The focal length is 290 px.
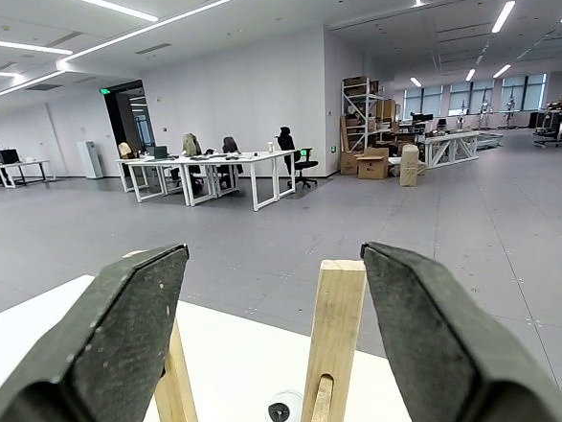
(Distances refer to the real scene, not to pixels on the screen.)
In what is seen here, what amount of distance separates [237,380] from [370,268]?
393 millimetres

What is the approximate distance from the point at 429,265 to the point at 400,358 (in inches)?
1.02

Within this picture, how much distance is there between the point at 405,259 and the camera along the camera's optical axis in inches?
2.89

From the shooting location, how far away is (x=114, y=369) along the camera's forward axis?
0.06 metres

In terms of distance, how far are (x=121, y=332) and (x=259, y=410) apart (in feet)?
1.23

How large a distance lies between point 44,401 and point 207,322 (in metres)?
0.53

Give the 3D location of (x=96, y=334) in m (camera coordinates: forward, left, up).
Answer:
(0.054, 0.035, -0.024)

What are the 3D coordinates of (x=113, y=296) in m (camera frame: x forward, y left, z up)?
(0.060, 0.035, -0.018)

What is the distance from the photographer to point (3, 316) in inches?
23.67

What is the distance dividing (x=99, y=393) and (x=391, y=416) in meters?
0.39

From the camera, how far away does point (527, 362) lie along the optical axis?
4.7 cm

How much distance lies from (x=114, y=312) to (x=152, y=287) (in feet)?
0.05

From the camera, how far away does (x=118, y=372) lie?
59 millimetres

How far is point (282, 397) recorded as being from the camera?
0.37 meters

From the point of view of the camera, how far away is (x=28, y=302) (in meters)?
0.65

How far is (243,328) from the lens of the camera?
509 millimetres

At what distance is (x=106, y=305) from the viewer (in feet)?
0.19

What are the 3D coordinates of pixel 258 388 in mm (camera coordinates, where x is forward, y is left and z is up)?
(386, 30, -247)
